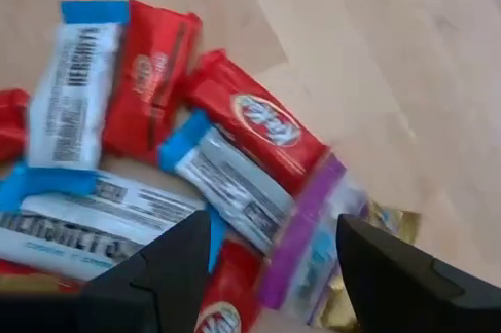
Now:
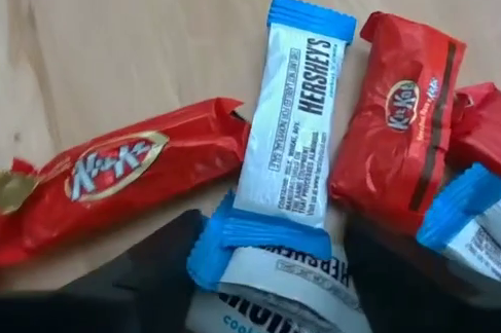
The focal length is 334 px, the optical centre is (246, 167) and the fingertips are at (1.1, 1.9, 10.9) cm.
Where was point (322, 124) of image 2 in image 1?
[87, 93]
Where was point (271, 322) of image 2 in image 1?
[60, 237]
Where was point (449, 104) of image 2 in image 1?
[176, 70]
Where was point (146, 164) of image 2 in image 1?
out of view
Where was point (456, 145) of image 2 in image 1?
[187, 98]
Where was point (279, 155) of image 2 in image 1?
[52, 123]
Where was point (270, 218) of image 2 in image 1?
[50, 167]
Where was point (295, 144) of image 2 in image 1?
[65, 112]
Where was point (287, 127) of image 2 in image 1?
[58, 101]
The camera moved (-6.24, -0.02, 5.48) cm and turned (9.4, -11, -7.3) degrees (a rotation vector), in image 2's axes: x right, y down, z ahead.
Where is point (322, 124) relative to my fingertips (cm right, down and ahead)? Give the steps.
Match in image 1: (87, 93)
Lens distortion: small
Corrected for the turn = (87, 93) rotated by (-9.4, 11, 7.3) degrees = (169, 138)
Shift in x = 169 - 322 = -153 px
Pixels from centre = 169 - 246 = -77 px
Depth = (focal length * move right - pixels from centre * move ahead) / shift = (334 * (-6.24) - (-77) * 5.48) / (-153) = (-2084.16 - (-421.96)) / (-153) = -1662.2 / (-153) = 10.9 cm
Right of the camera = (x - centre x) * depth / focal length = (322 - 246) * 10.9 / 334 = 2.5 cm
Down from the camera = (y - centre y) * depth / focal length = (124 - 167) * 10.9 / 334 = -1.4 cm
From the fingertips = (right, down, depth) - fingertips = (2.5, -1.4, 10.9) - (1.1, 1.9, 10.9) = (1.4, -3.3, 0.0) cm
Is that point where the fingertips would close? no
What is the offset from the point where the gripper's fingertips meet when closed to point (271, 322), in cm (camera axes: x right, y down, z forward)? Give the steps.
Match in image 1: (60, 237)
Lens distortion: small
Corrected for the turn = (60, 237) rotated by (-9.4, 11, 7.3) degrees = (121, 268)
Shift in x = 121 - 271 = -150 px
Pixels from centre = 121 - 246 = -125 px
Depth = (focal length * move right - pixels from centre * move ahead) / shift = (334 * (-6.24) - (-125) * 5.48) / (-150) = (-2084.16 - (-685)) / (-150) = -1399.16 / (-150) = 9.3 cm
Right of the camera = (x - centre x) * depth / focal length = (271 - 246) * 9.3 / 334 = 0.7 cm
Down from the camera = (y - centre y) * depth / focal length = (322 - 167) * 9.3 / 334 = 4.3 cm
From the fingertips = (right, down, depth) - fingertips = (0.7, 4.3, 9.3) - (1.1, 1.9, 10.9) = (-0.4, 2.4, -1.6) cm
Is that point where the fingertips would close? maybe
